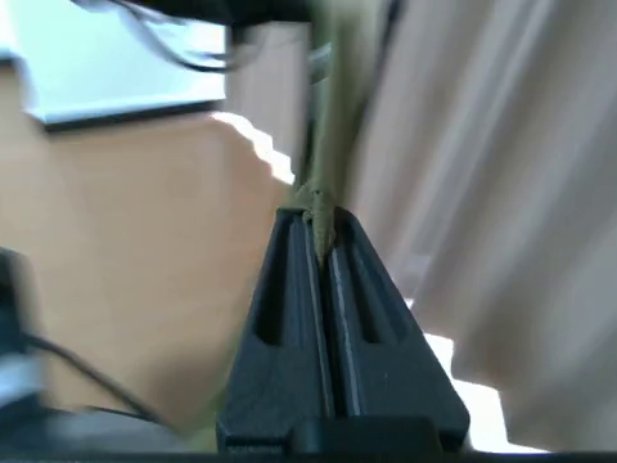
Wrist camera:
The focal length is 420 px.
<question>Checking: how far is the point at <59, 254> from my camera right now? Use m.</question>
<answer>The depth is 1.257 metres.</answer>
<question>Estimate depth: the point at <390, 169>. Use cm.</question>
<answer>Its depth is about 109.6 centimetres.</answer>
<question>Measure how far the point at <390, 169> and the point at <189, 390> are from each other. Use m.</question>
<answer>Best guess: 0.743 metres.</answer>
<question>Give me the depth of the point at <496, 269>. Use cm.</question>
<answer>Looks like 93.7 centimetres.</answer>
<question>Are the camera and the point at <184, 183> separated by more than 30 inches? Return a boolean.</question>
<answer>True</answer>
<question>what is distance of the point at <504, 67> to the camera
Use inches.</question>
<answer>Around 30.7 inches.</answer>
